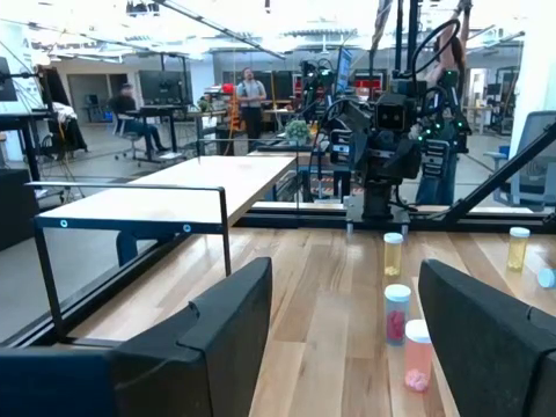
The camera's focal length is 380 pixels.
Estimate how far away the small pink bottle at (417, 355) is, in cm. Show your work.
True size: about 6.3 cm
Edge pixels: (417, 390), (419, 320)
Size in the image = sqrt((419 - 417)^2 + (390 - 320)^2) = 70 px
Depth = focal length * true size / size in the image = 380 * 6.3 / 70 = 34.2 cm
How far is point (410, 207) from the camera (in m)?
0.75
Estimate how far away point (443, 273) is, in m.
0.09
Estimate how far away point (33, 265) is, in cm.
258.9
